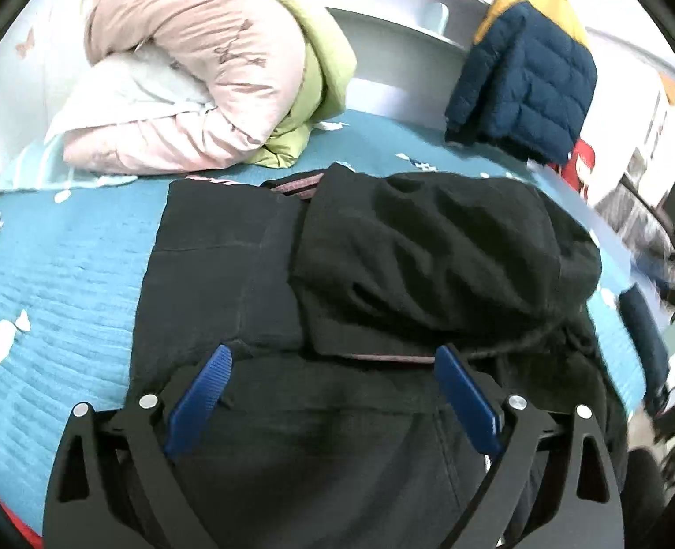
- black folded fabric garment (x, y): (377,260)
